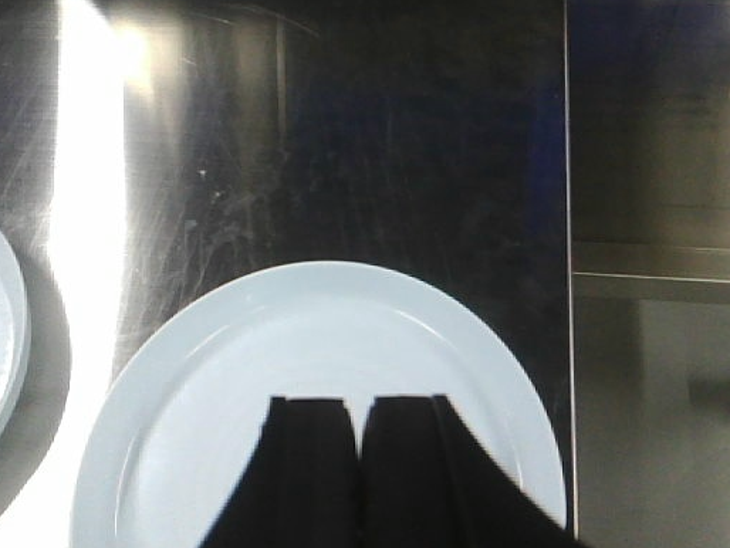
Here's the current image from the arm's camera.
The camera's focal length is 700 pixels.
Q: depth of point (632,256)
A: About 76.4 cm.
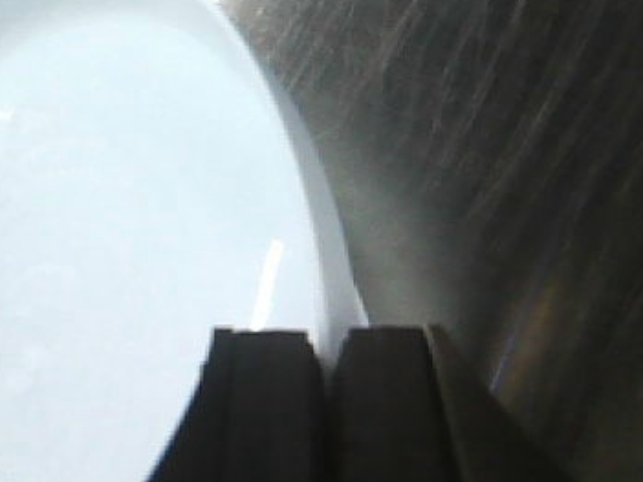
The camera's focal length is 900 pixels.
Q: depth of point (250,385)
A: About 9.9 cm.
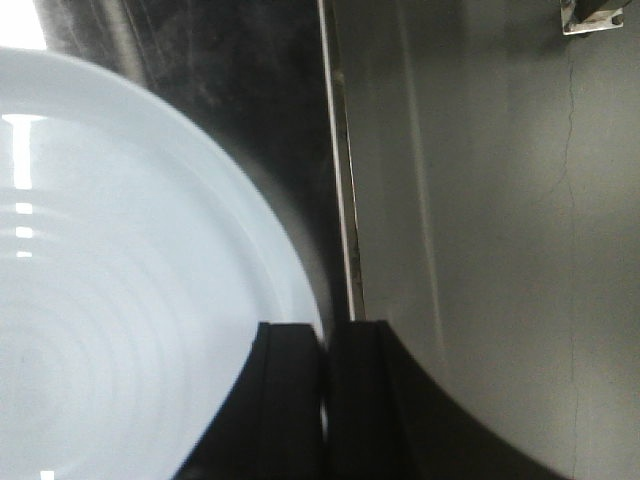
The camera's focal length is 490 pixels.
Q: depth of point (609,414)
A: About 96.6 cm.
